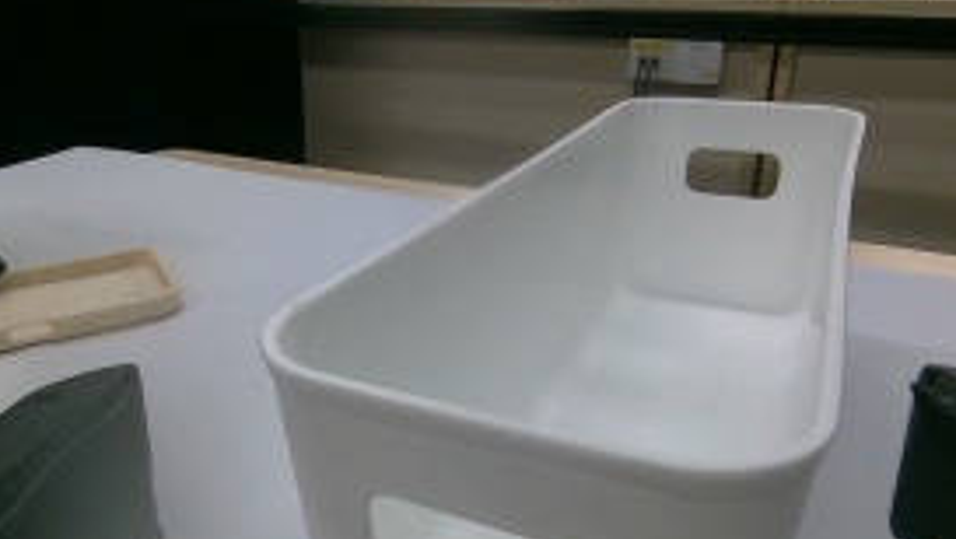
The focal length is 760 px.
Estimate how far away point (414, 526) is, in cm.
23.3
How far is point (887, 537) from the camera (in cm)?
23.0
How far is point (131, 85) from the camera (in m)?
1.644
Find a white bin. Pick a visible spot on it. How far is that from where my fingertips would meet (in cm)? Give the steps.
Where the fingertips would meet: pixel (510, 382), depth: about 11.2 cm
White bin: pixel (558, 379), depth: about 30.2 cm
Ahead = object depth - fingertip depth = 30.2 - 11.2 = 19.0 cm
Right of the fingertips: about 3.4 cm
Down from the fingertips: about 1.0 cm
Total distance = sqrt(ahead^2 + right^2 + down^2) = sqrt(19.0^2 + 3.4^2 + 1.0^2) = 19.3 cm
